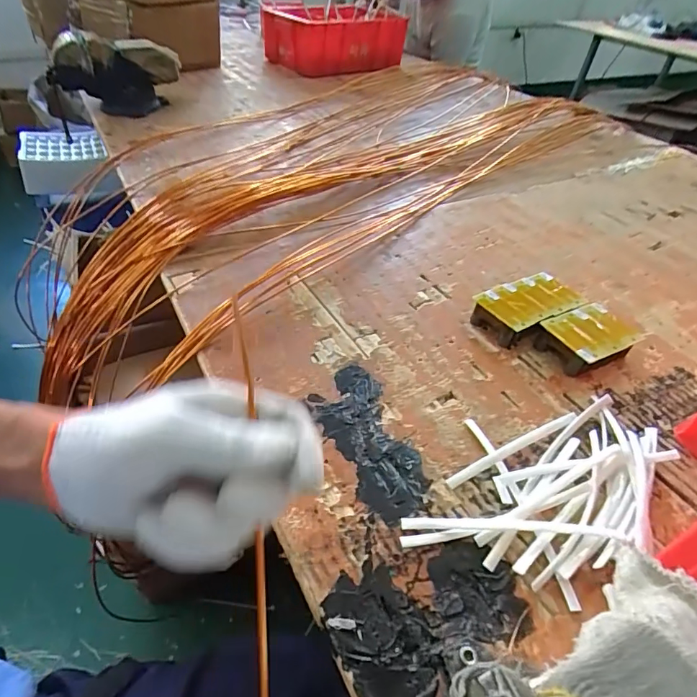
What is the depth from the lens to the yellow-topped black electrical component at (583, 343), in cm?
52.4
